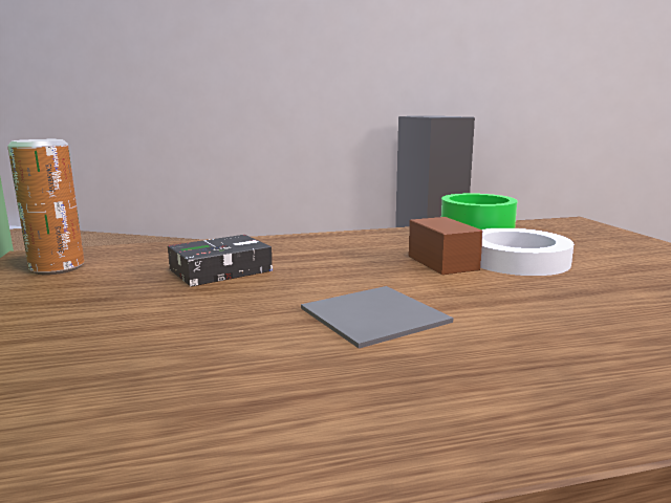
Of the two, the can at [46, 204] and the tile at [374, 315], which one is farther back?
can
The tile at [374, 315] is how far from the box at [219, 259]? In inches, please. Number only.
6.9
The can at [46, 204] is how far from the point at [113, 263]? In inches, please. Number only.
3.7
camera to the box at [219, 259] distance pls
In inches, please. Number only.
19.9
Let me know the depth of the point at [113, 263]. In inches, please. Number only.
22.6
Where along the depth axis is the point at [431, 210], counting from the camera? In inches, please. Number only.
109.5
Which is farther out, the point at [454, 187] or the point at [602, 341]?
point at [454, 187]
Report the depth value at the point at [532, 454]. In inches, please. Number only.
10.0
